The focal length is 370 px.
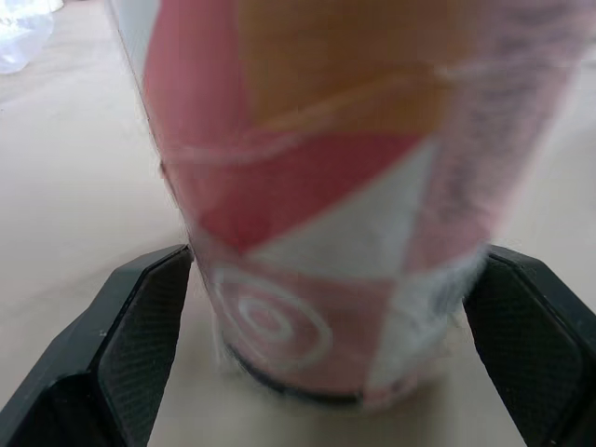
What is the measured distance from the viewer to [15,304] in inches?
4.59

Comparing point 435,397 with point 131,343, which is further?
point 435,397

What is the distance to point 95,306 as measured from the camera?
65 millimetres

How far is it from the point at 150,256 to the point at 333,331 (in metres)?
0.046

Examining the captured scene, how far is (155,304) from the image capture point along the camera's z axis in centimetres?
7.4

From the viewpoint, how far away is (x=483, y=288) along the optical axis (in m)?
0.079

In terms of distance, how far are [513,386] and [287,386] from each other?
4.6cm

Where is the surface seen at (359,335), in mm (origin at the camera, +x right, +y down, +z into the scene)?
(11, 21, 67)

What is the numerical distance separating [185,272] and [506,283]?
0.072 meters

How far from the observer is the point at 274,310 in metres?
0.062

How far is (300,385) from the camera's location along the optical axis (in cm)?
7.7

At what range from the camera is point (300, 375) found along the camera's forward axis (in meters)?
0.074

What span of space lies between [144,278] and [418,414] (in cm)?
6.8

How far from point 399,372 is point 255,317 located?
0.121ft

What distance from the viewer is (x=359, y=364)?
0.072m

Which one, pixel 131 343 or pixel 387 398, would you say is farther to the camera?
pixel 387 398

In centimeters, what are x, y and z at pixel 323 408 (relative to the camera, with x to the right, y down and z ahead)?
(0.6, 4.4, 8.4)

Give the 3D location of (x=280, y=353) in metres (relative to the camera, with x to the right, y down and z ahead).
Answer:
(-0.004, 0.026, 0.072)

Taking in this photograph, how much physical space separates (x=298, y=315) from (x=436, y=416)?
0.159 feet

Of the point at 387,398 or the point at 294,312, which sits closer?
the point at 294,312

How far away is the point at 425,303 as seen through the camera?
7.1 centimetres
